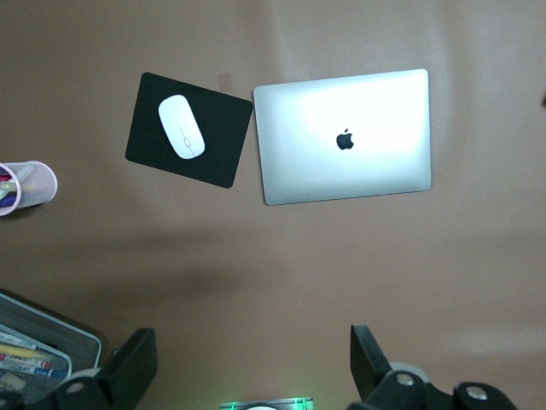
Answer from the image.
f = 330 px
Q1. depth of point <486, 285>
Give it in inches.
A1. The estimated depth of point <486, 285> from the camera is 24.8 in.

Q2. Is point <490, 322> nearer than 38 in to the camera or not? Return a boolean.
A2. True

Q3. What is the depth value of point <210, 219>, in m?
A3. The camera is separated from point <210, 219> by 0.626 m.

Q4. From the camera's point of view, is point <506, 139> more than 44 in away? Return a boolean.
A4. False

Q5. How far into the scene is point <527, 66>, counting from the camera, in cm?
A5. The z-distance from the camera to point <527, 66> is 56.2 cm.

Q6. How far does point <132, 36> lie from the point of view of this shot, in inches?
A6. Measured from the camera, point <132, 36> is 22.7 in away.

